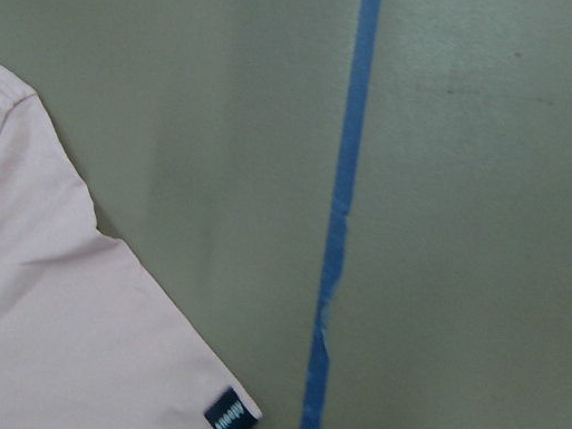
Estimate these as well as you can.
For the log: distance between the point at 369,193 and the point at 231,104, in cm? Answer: 8.7
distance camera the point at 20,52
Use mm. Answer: 290
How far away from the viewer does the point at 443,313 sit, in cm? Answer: 24.9
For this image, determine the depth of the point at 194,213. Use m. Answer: 0.268
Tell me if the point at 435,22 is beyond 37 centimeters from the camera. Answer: no
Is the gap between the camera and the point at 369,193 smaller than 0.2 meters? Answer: no
